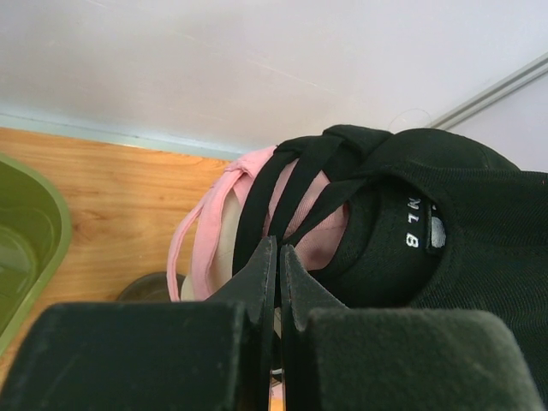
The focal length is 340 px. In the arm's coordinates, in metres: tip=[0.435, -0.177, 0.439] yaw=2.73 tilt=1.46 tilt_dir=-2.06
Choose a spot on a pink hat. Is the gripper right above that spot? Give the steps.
Pink hat: at (217, 210)
Going straight down, the gripper lands at: (277, 250)
Gap right in the image: about -0.021 m
Gap up in the image: about 0.025 m
Image right, in the arm's axes = (cos(yaw), sin(yaw)) = (cos(2.73), sin(2.73)) = (-0.916, 0.400)
Image up, in the arm's axes = (-sin(yaw), cos(yaw)) = (-0.400, -0.916)
Move = gap right * image right + gap up * image up = -0.021 * (-0.916, 0.400) + 0.025 * (-0.400, -0.916) = (0.009, -0.031) m
New position = tip + move = (0.435, -0.177) + (0.009, -0.031) = (0.444, -0.208) m
Length of the move = sqrt(0.009^2 + (-0.031)^2) = 0.032 m
Lined up (within 0.02 m)? 0.032 >= 0.02, so no
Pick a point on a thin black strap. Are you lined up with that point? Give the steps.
Thin black strap: at (255, 207)
Going straight down, the gripper lands at: (277, 250)
Gap right in the image: about -0.012 m
Gap up in the image: about 0.019 m
Image right, in the arm's axes = (cos(yaw), sin(yaw)) = (cos(2.73), sin(2.73)) = (-0.916, 0.400)
Image up, in the arm's axes = (-sin(yaw), cos(yaw)) = (-0.400, -0.916)
Move = gap right * image right + gap up * image up = -0.012 * (-0.916, 0.400) + 0.019 * (-0.400, -0.916) = (0.003, -0.022) m
New position = tip + move = (0.435, -0.177) + (0.003, -0.022) = (0.438, -0.199) m
Length of the move = sqrt(0.003^2 + (-0.022)^2) = 0.022 m
Lined up (within 0.02 m)? 0.022 >= 0.02, so no
